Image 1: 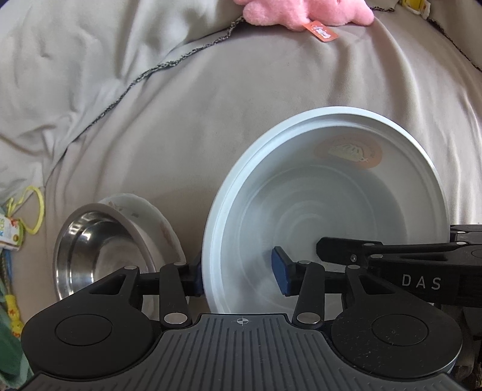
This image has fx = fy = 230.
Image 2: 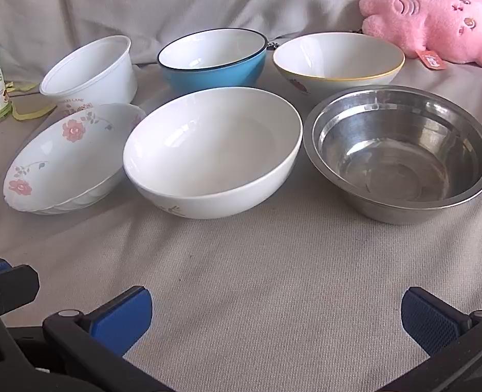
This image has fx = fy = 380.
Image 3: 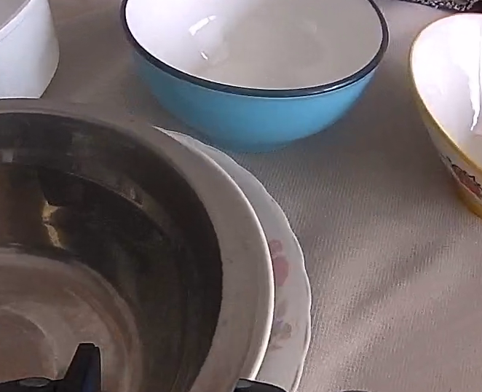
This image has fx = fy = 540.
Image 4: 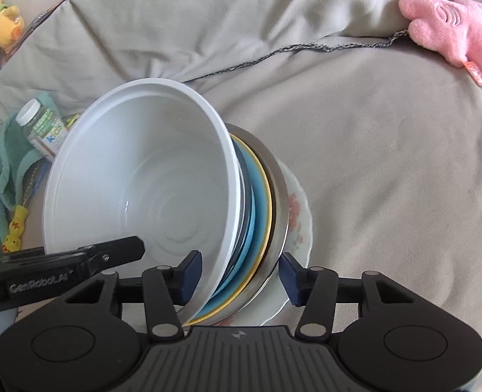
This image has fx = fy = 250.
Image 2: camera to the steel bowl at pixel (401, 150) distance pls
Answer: Estimated at 36.5cm.
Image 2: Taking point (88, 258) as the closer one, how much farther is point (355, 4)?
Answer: Looks like 24.9cm.
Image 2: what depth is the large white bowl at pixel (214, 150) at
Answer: Its depth is about 38.6cm.
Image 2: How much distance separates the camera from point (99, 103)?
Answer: Depth: 47.8cm.
